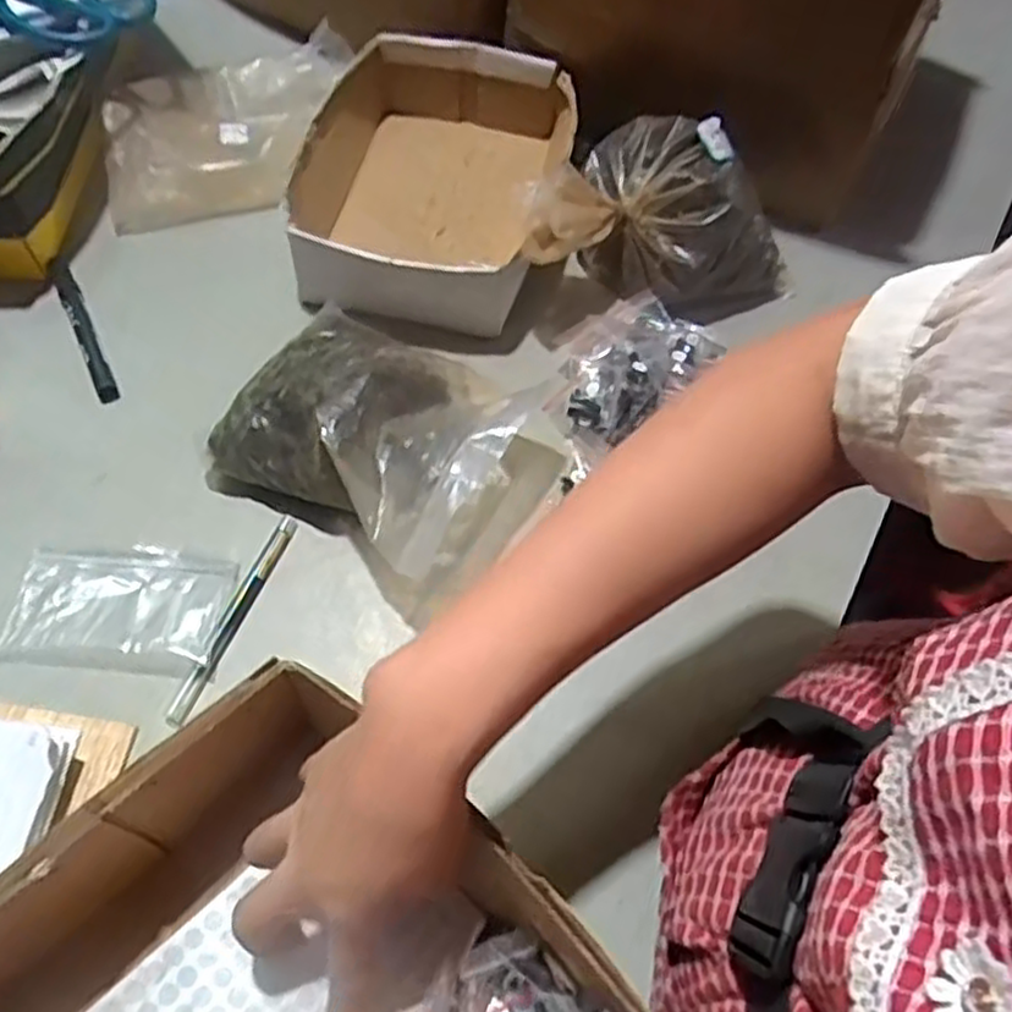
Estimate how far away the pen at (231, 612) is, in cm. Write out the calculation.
Edges: (291, 517), (170, 726)
Real size parallel to the image plane ≈ 14.5 cm
Size in pixels = √((291 - 170)² + (726 - 517)²) = 241 px
Focal length ≈ 840 px
Distance = focal length · real size / size in pixels = 840 · 14.5 / 241 = 50.5 cm
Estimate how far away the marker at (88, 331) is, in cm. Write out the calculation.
Edges: (56, 259), (111, 402)
Real size parallel to the image plane ≈ 11.2 cm
Size in pixels = √((111 - 56)² + (402 - 259)²) = 153 px
Distance = focal length · real size / size in pixels = 840 · 11.2 / 153 = 61.5 cm
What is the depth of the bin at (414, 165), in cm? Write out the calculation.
Edges: (454, 39), (401, 320)
Real size parallel to the image plane ≈ 22.9 cm
Size in pixels = √((454 - 401)² + (320 - 39)²) = 286 px
Distance = focal length · real size / size in pixels = 840 · 22.9 / 286 = 67.3 cm
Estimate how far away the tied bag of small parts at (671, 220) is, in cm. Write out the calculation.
Edges: (522, 254), (780, 254)
Real size parallel to the image plane ≈ 19.5 cm
Size in pixels = 780 - 522 = 258 px
Distance = focal length · real size / size in pixels = 840 · 19.5 / 258 = 63.5 cm
